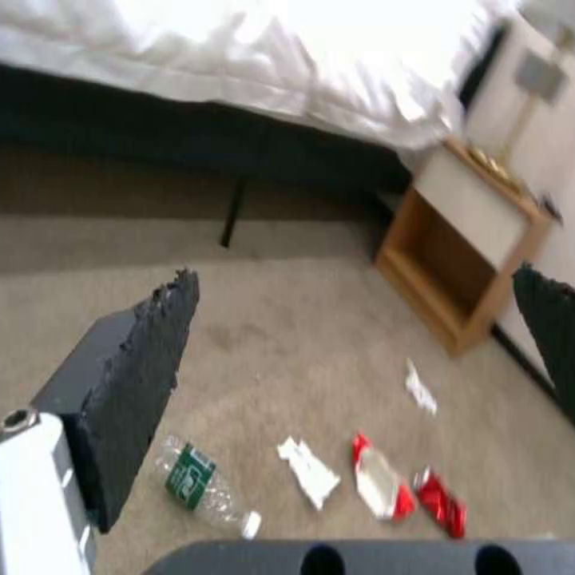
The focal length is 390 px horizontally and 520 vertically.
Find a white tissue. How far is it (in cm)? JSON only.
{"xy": [308, 472], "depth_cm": 72.0}
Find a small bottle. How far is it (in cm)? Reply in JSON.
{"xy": [199, 484], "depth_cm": 56.2}
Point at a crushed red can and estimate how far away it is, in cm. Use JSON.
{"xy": [442, 502], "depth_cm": 80.0}
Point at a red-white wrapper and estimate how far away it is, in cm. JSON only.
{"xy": [379, 484], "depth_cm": 75.6}
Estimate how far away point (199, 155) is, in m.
0.873
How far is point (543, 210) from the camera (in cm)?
127.8
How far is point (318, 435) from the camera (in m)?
0.811
